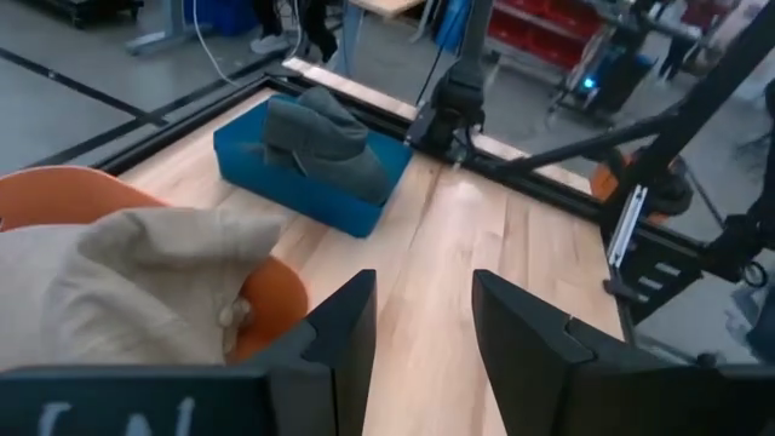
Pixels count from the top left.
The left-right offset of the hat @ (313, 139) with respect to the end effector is 4.4 inches left.
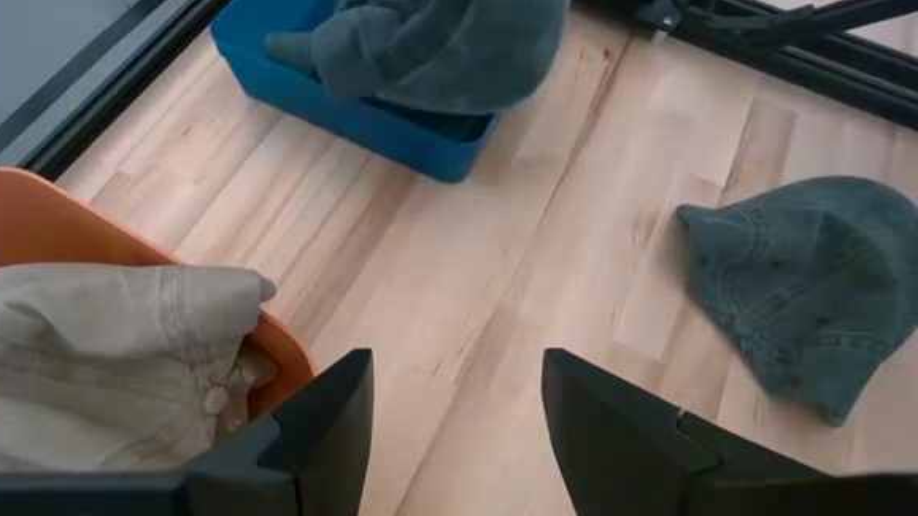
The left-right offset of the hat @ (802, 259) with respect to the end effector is 12.0 inches right.
